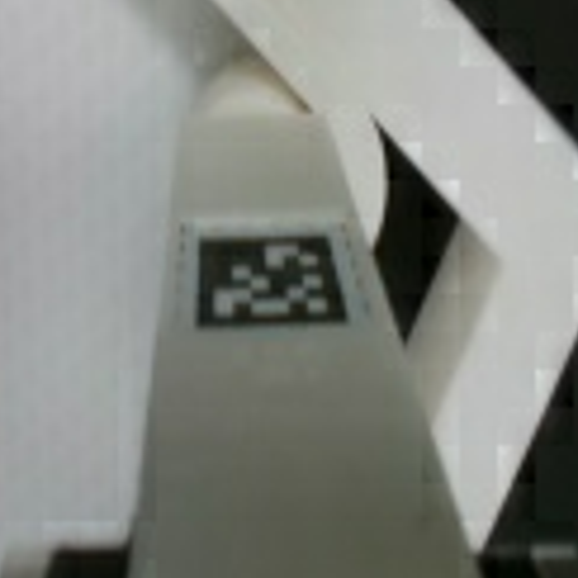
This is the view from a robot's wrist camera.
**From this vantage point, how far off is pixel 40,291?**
approximately 7.8in

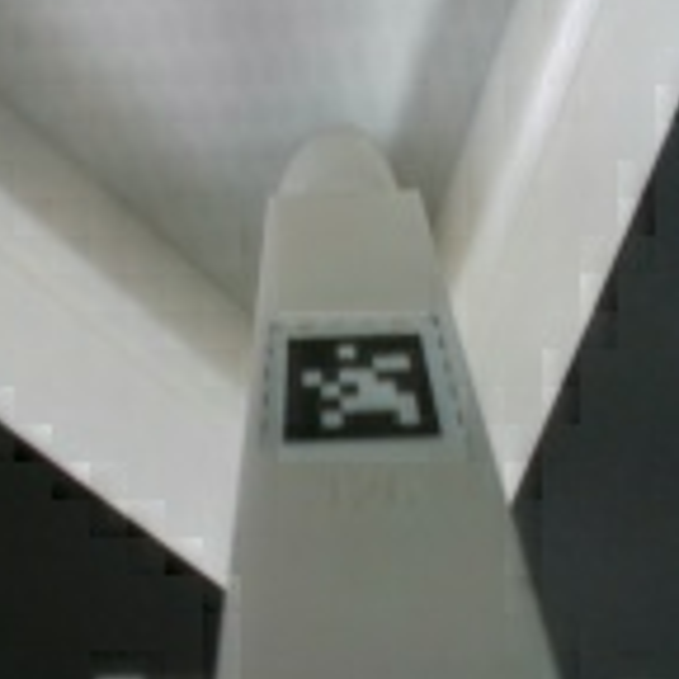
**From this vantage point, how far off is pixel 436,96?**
approximately 6.9in

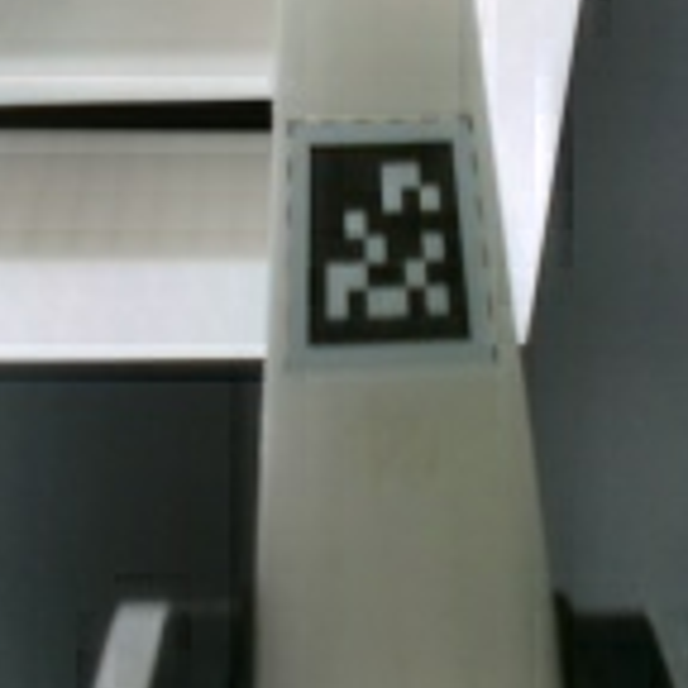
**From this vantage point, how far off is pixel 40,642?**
approximately 12.4in

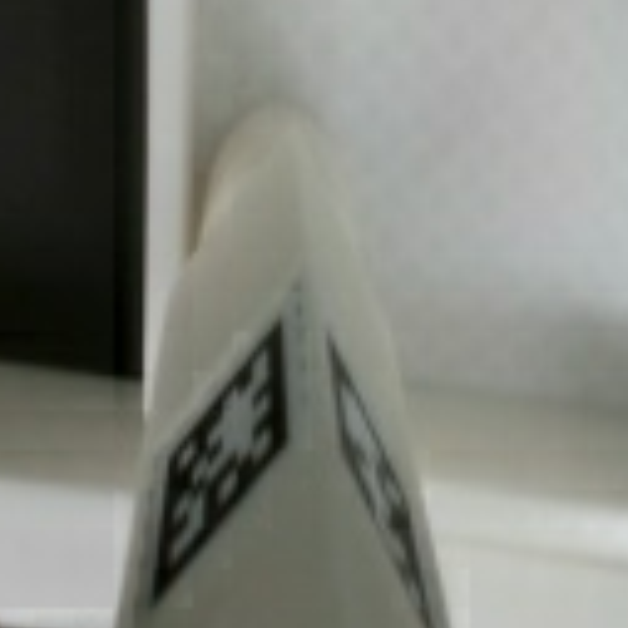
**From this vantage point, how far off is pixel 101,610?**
approximately 6.3in

